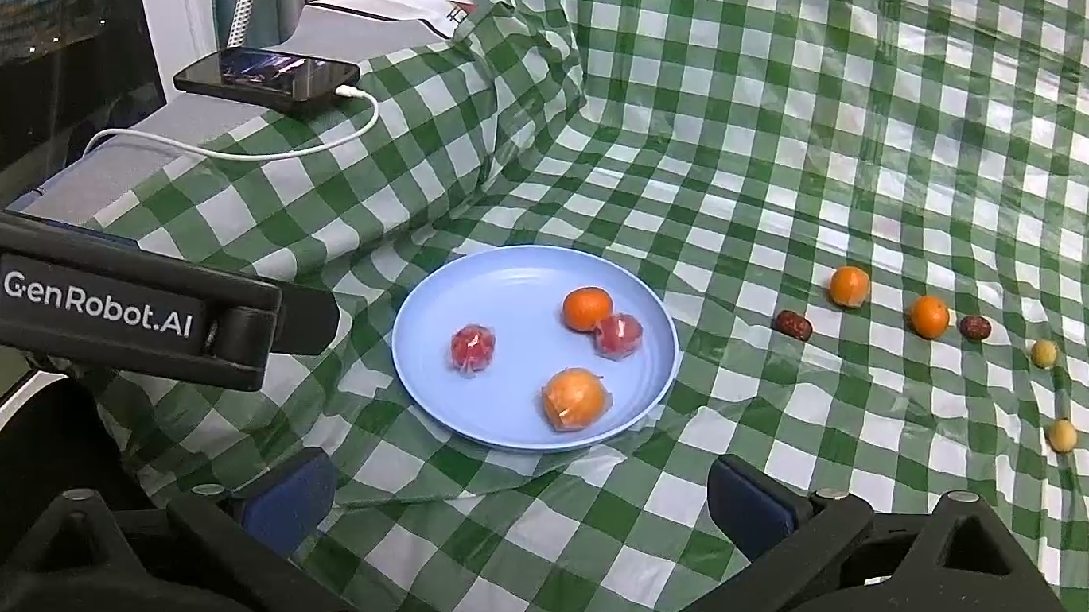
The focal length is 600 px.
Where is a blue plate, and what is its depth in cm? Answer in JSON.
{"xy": [511, 292], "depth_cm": 46.9}
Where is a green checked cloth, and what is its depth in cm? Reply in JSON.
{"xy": [749, 55], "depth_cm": 59.1}
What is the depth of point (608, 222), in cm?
55.6
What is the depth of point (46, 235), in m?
0.07
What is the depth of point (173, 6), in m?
0.87
